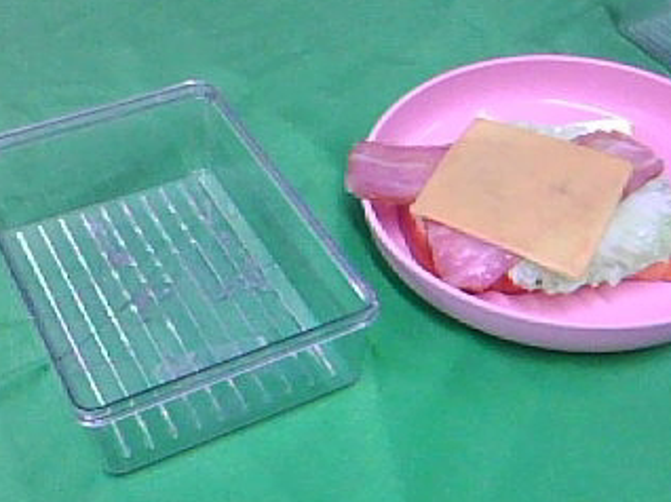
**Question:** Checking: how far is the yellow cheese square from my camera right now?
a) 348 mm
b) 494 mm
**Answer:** b)

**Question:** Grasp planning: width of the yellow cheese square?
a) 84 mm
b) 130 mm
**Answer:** a)

